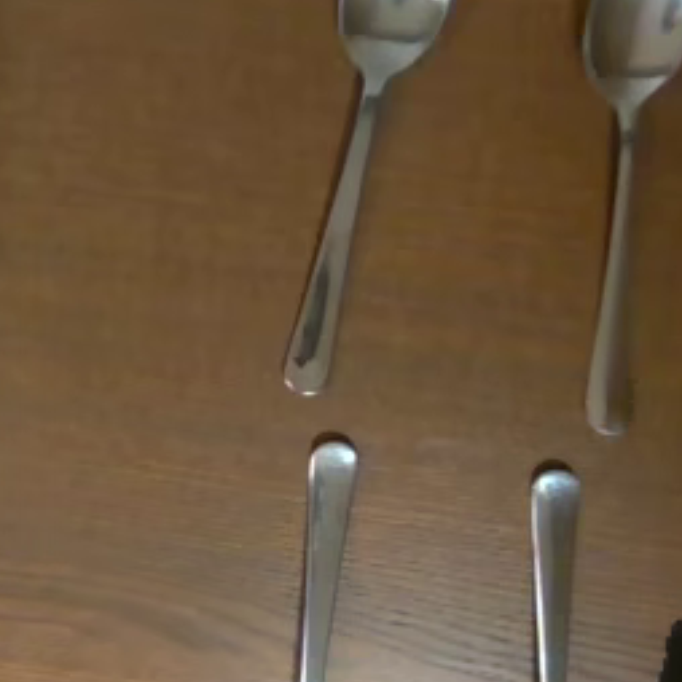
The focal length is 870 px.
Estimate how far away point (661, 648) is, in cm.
35.4
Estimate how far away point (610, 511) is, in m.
0.35
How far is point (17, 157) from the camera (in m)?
0.35
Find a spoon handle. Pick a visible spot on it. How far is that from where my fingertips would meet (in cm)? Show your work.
Where the fingertips would meet: at (232, 663), depth ~ 9.5 cm
Spoon handle: at (315, 320), depth ~ 34.9 cm
Ahead = object depth - fingertip depth = 34.9 - 9.5 = 25.4 cm
Right of the fingertips ~ 3.3 cm
Down from the fingertips ~ -4.4 cm
Total distance = sqrt(ahead**2 + right**2 + down**2) = sqrt(25.4**2 + 3.3**2 + (-4.4)**2) = 26.0 cm
